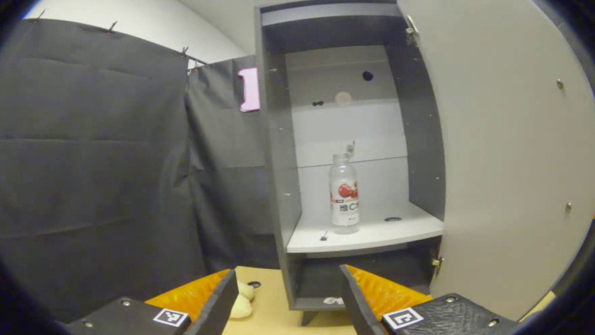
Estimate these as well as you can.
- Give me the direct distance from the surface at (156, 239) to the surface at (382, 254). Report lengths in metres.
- 1.034 m
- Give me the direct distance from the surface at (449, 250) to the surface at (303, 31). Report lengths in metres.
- 0.733 m
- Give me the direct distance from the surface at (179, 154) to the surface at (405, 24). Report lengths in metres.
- 1.234 m
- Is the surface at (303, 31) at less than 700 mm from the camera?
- yes
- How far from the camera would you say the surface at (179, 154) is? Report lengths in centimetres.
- 109.2 cm
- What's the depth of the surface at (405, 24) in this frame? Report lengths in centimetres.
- 39.1 cm
